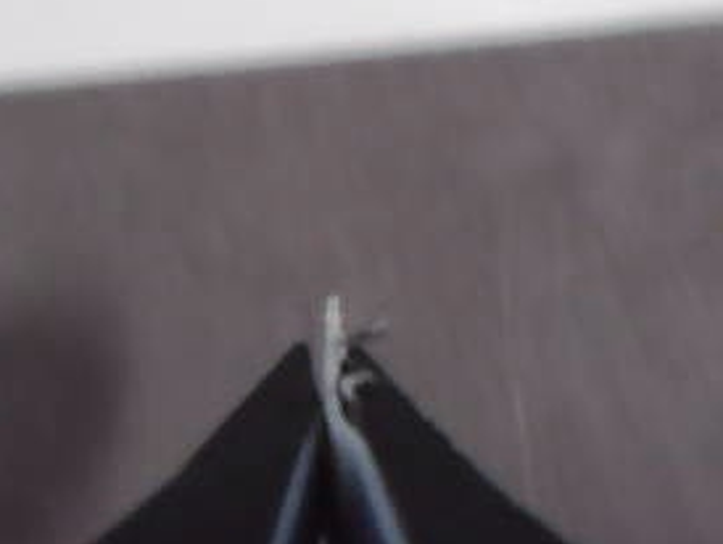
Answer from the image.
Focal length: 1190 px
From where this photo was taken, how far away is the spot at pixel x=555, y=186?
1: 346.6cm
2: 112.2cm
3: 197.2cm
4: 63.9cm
4: 63.9cm
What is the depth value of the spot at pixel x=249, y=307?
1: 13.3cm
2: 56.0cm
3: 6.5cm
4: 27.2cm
2: 56.0cm
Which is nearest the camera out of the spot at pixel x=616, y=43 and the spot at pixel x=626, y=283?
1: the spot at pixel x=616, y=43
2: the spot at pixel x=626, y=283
2: the spot at pixel x=626, y=283
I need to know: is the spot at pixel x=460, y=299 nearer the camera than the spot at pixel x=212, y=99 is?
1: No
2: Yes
2: Yes
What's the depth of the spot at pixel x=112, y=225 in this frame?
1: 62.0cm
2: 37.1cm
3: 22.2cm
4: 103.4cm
1: 62.0cm
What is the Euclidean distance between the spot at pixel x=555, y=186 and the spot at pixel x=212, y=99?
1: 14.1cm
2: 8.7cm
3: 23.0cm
3: 23.0cm
